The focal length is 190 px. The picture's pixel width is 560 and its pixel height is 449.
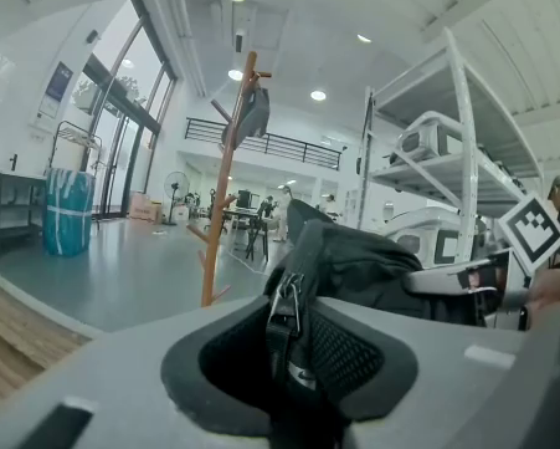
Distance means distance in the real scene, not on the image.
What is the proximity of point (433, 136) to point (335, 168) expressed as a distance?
6390 mm

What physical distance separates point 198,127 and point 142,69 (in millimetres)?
2811

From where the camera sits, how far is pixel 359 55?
353.1 centimetres

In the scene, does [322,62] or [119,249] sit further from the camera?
[322,62]

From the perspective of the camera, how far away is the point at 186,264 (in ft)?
7.534

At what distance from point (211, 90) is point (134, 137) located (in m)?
3.595

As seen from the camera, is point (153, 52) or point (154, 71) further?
point (154, 71)

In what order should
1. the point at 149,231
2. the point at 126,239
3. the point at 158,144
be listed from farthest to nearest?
the point at 158,144
the point at 149,231
the point at 126,239

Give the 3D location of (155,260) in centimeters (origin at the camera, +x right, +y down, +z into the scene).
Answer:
(-158.6, 48.5, 217.0)

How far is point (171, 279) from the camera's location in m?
1.822

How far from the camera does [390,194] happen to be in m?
4.555

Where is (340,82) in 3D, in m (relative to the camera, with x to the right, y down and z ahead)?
(1.881, -4.362, 4.710)

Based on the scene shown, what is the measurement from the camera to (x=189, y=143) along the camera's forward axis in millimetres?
5586

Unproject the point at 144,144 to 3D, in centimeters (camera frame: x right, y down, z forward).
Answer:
(-362.9, -204.2, 412.6)

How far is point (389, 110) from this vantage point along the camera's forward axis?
35.36 inches

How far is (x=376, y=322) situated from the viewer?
7.9cm

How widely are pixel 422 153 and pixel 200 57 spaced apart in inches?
251.51

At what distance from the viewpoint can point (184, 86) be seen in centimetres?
469.2

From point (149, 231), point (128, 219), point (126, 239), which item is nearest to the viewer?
point (126, 239)

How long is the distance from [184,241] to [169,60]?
5.075m

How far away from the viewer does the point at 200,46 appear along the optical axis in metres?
3.611

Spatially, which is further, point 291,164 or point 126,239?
point 291,164

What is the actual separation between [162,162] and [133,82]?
2412 millimetres
